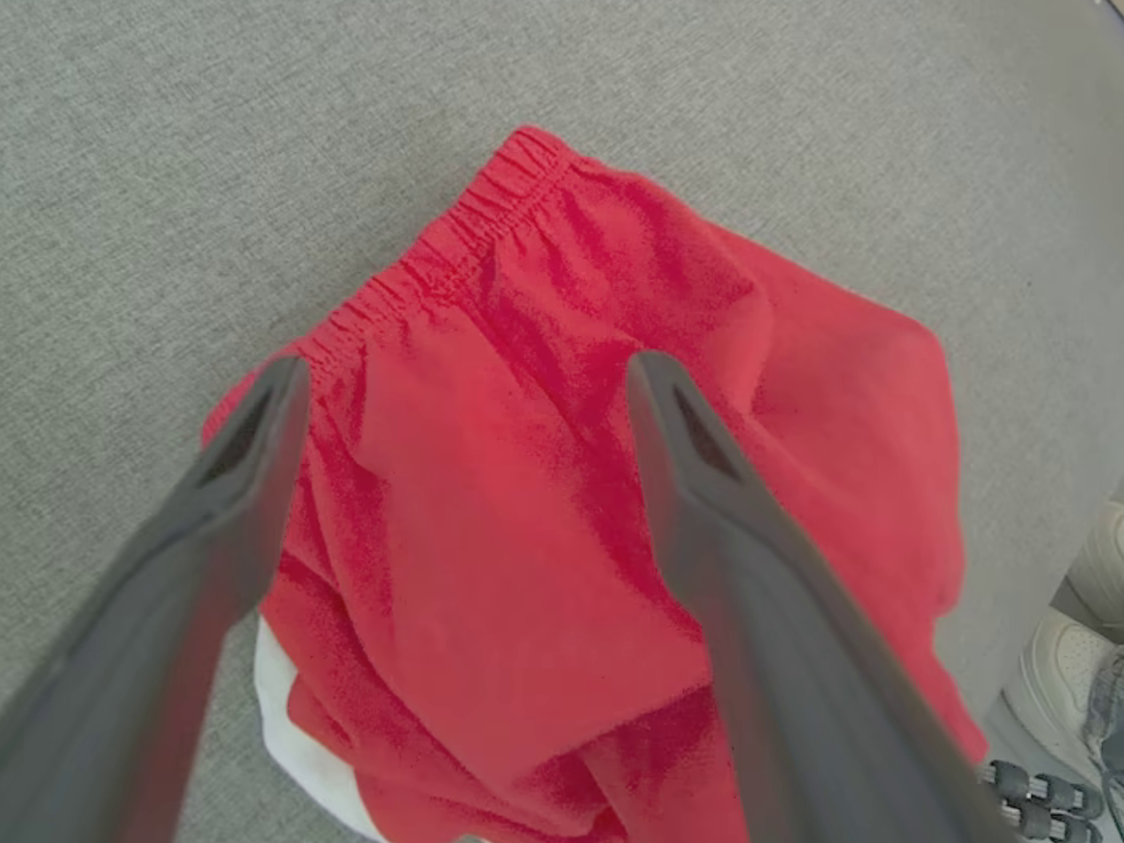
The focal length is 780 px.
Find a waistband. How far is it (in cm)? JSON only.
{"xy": [526, 165], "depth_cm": 19.0}
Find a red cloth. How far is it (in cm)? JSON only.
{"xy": [491, 640], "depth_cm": 15.4}
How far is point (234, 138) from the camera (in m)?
0.223
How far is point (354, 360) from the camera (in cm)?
17.3
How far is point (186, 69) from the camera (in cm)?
22.5
